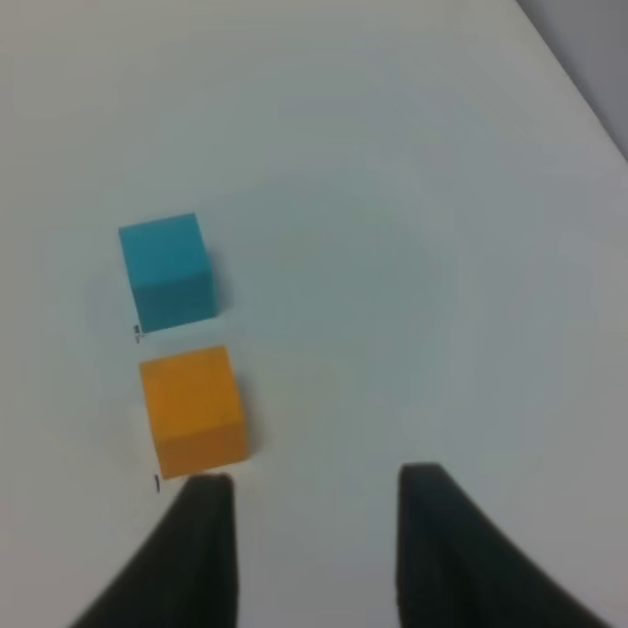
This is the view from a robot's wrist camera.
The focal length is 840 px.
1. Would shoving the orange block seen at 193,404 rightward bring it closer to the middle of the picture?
yes
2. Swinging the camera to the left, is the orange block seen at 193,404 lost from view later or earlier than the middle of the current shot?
later
